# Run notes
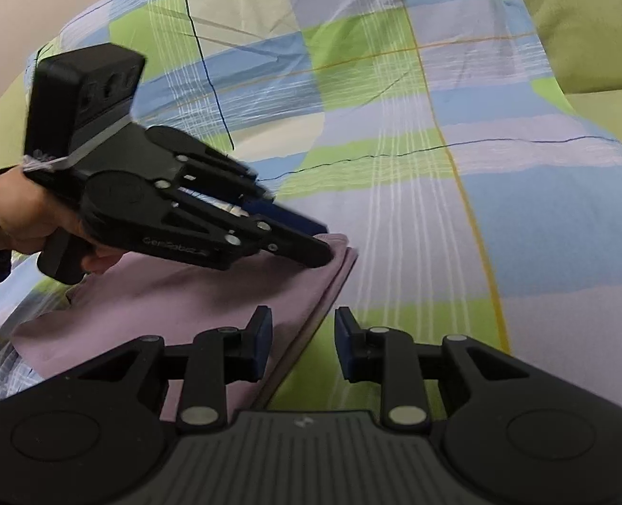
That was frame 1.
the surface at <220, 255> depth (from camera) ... 0.180 metres
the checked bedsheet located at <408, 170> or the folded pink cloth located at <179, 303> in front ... the folded pink cloth
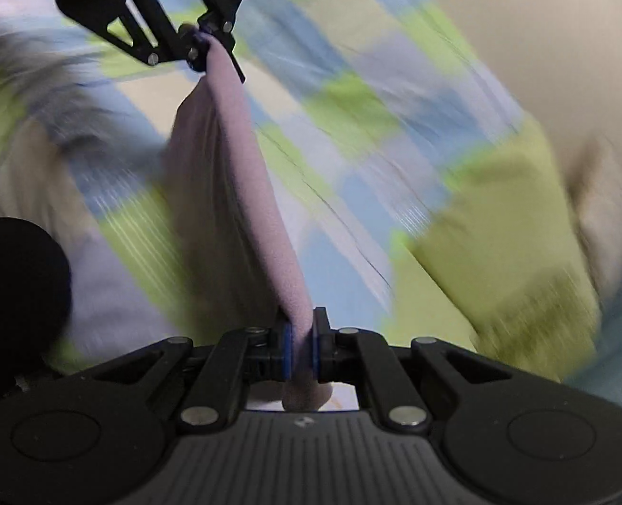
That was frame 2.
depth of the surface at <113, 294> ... 0.273 metres
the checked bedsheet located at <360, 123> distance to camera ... 0.727 metres
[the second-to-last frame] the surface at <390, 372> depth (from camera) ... 0.078 metres
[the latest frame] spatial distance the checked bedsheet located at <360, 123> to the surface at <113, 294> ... 0.619 metres
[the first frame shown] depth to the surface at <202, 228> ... 0.178 metres
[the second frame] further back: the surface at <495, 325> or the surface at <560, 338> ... the surface at <495, 325>
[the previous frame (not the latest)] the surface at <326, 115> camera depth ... 0.540 metres
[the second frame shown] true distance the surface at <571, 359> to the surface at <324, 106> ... 0.926 metres
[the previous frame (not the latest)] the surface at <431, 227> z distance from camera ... 0.224 metres
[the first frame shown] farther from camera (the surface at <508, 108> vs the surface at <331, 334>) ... the surface at <508, 108>
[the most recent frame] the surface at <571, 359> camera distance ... 0.756 metres
